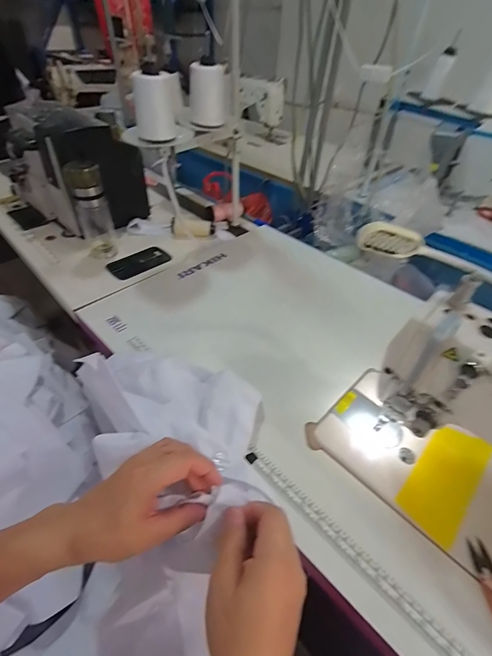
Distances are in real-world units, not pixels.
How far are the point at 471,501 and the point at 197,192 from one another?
1.014 m

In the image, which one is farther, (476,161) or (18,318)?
(476,161)

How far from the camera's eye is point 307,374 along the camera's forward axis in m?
0.559

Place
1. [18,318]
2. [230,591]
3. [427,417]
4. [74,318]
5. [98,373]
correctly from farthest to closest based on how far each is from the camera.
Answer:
[18,318] → [74,318] → [98,373] → [427,417] → [230,591]

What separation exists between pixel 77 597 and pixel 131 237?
0.727 meters

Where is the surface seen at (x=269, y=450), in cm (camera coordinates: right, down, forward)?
(4.0, 20.9, 56.0)

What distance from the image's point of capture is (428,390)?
1.126ft

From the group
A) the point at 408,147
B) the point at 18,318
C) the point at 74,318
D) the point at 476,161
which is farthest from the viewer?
the point at 408,147

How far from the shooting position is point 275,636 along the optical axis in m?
0.249

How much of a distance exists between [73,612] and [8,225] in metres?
0.880

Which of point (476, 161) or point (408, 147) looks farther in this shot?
point (408, 147)

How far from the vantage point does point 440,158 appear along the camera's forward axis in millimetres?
1053

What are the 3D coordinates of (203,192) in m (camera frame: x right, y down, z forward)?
(-0.139, -0.442, 1.070)

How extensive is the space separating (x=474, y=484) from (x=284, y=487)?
0.801ft

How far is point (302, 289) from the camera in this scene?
2.262ft

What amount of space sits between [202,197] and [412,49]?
0.650 meters

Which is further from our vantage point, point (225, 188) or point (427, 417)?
point (225, 188)

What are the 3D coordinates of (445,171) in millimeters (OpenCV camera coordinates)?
(656, -515, 1078)

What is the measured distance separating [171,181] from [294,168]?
40.9 centimetres

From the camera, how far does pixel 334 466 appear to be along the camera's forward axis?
0.534 m

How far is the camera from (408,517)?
39.3 cm

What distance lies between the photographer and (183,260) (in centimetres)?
78.4

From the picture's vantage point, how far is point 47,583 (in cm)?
43.5
